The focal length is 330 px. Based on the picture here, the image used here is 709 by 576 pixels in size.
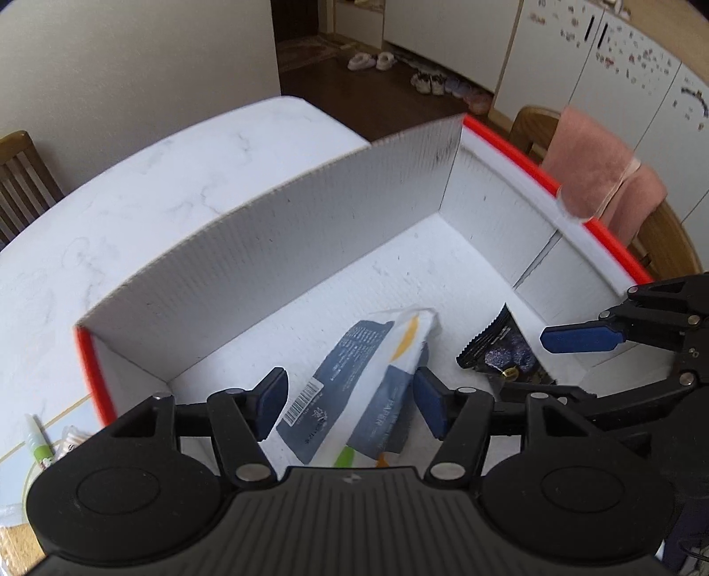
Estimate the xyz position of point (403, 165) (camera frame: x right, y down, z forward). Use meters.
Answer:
(0.036, -0.089, 0.213)

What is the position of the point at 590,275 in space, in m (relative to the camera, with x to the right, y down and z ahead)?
(0.161, -0.013, 0.182)

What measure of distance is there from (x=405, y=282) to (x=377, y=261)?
0.028 meters

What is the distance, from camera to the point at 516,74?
1318 mm

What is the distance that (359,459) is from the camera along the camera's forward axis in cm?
14.6

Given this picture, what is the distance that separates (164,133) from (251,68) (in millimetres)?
380

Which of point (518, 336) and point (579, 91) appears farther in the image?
point (579, 91)

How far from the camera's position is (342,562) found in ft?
0.124

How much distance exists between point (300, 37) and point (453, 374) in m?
3.089

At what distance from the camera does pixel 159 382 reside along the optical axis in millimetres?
202

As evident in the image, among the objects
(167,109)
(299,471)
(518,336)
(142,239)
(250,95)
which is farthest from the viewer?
(250,95)

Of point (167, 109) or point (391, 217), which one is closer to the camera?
point (391, 217)

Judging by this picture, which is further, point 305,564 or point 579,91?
point 579,91

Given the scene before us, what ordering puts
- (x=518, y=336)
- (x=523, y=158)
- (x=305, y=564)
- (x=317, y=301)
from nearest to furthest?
1. (x=305, y=564)
2. (x=523, y=158)
3. (x=518, y=336)
4. (x=317, y=301)

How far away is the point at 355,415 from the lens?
0.155 metres

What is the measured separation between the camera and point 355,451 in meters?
0.147

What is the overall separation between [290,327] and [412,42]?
7.613 ft

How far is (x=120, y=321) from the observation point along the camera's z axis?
14.5 cm

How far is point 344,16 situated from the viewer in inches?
78.56

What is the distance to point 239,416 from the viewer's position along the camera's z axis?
0.275 feet

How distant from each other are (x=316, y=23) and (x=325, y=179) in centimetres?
307.5

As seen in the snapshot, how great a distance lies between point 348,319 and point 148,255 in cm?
20.1

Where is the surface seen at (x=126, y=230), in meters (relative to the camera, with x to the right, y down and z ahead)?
(-0.237, -0.068, 0.288)
